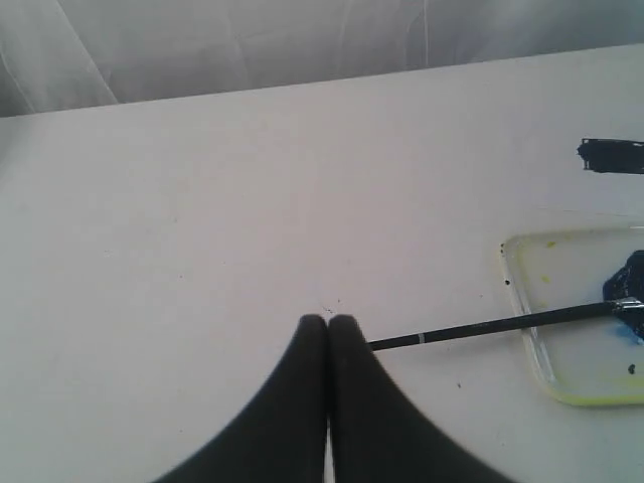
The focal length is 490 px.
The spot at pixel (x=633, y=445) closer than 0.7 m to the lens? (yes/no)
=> Yes.
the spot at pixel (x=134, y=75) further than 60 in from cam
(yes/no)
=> No.
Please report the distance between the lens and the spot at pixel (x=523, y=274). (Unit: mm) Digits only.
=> 522
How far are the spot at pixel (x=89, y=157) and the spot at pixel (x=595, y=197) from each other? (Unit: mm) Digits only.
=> 711
